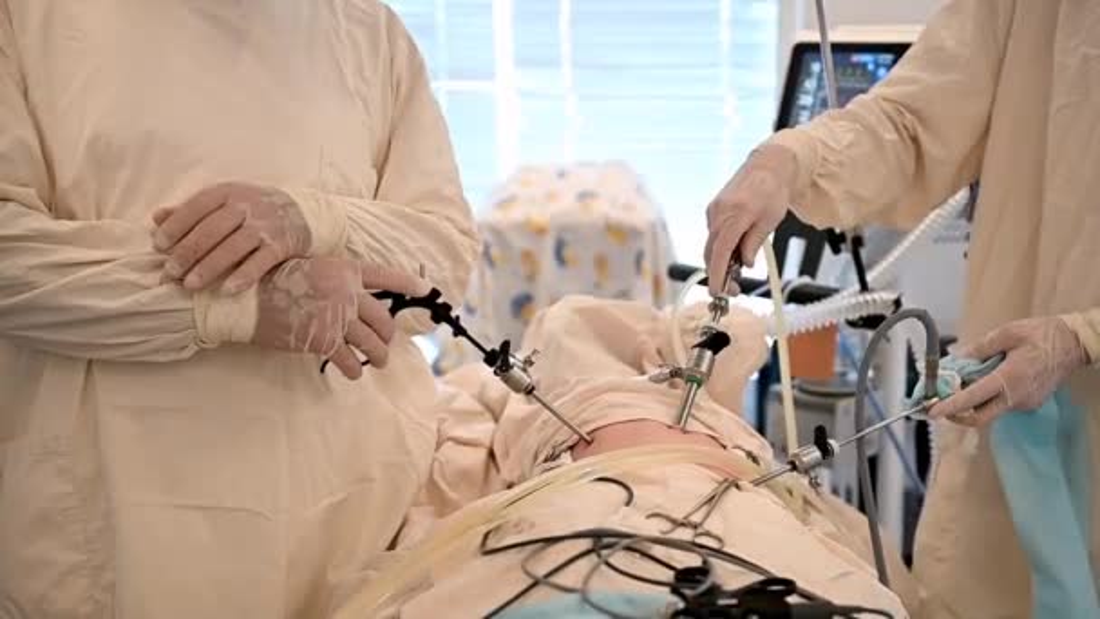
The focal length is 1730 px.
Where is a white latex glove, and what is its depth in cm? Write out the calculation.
Position in the image: (330, 310)
Opposite edges: (259, 310), (424, 292)
Size in pixels = sqrt((424 - 259)^2 + (310 - 292)^2) = 166 px
True size: about 16.5 cm
Distance = focal length * true size / size in pixels = 1730 * 16.5 / 166 = 172.0 cm
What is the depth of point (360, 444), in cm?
187.3
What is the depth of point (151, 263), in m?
1.683
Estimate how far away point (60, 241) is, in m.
1.666
